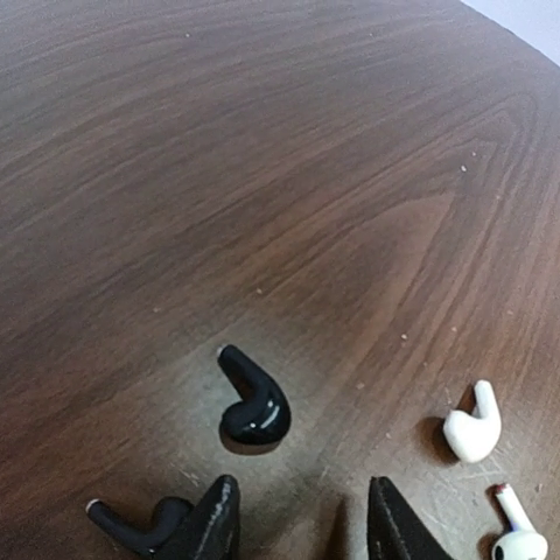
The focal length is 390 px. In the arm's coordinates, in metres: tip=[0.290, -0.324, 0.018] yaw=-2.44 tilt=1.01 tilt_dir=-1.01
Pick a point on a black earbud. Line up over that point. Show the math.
Black earbud: pixel (259, 420)
Going straight down, the gripper lands at: (297, 496)
Gap right in the picture ≈ -0.012 m
Gap up in the picture ≈ 0.020 m
Picture right, in the arm's axes = (cos(yaw), sin(yaw)) = (cos(-2.44), sin(-2.44)) = (-0.764, -0.645)
Picture up, in the arm's axes = (-sin(yaw), cos(yaw)) = (0.645, -0.764)
Move = gap right × picture right + gap up × picture up = -0.012 × (-0.764, -0.645) + 0.020 × (0.645, -0.764) = (0.022, -0.008) m
Goal = tip + move = (0.290, -0.324) + (0.022, -0.008) = (0.312, -0.332) m
Distance to move = √(0.022² + (-0.008)²) = 0.023 m
Already lined up (within 0.02 m)? 0.023 ≥ 0.02, so no
